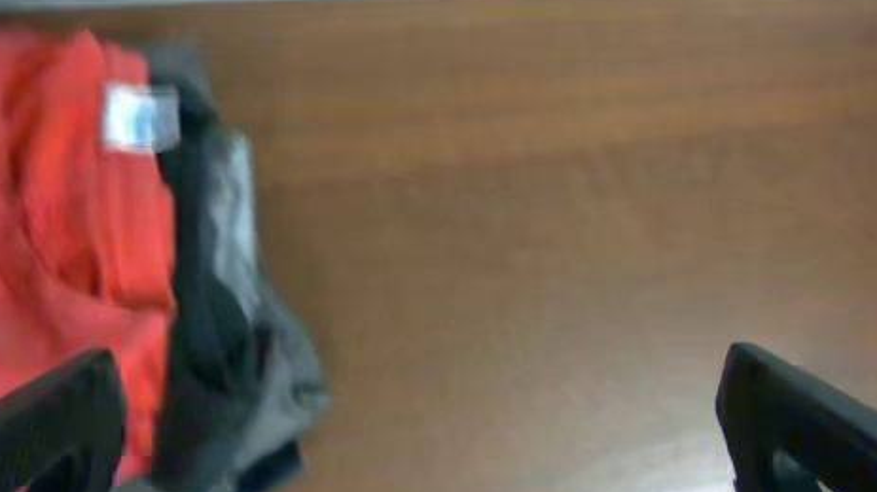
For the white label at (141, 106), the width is 3.4 cm.
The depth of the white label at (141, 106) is 30.8 cm.
